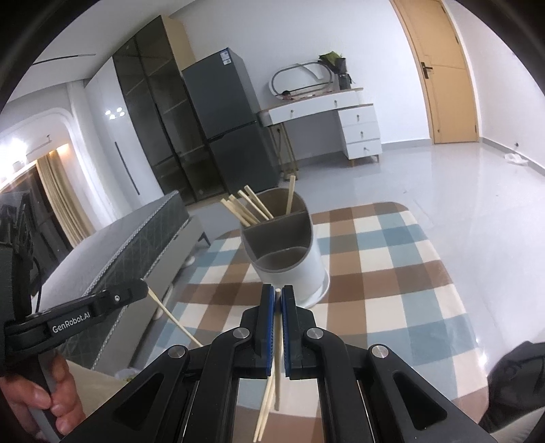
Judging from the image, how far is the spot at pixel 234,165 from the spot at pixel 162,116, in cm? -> 97.7cm
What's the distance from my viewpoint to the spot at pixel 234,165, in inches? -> 71.2in
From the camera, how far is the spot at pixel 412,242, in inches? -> 14.8in
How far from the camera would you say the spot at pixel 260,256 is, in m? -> 0.334m
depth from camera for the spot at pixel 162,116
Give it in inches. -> 63.7in
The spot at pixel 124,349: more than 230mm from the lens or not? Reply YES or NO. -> YES
